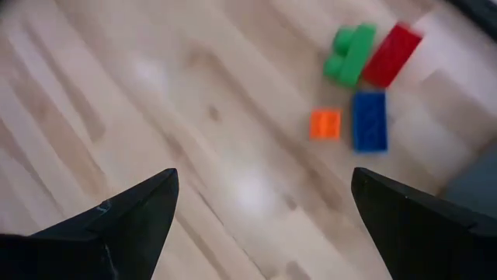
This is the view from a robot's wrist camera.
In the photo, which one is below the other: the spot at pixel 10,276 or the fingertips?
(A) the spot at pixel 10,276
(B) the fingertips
A
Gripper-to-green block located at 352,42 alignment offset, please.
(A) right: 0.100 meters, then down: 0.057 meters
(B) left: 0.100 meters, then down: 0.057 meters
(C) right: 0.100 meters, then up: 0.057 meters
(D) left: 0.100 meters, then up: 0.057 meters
C
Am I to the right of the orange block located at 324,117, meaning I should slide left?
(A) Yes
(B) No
B
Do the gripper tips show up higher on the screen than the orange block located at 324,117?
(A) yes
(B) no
B
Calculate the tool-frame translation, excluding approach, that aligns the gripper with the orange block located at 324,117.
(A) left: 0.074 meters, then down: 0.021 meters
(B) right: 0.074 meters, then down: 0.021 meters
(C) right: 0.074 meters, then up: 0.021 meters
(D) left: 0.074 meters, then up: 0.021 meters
B
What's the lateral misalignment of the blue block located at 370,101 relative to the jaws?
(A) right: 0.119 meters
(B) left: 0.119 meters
A
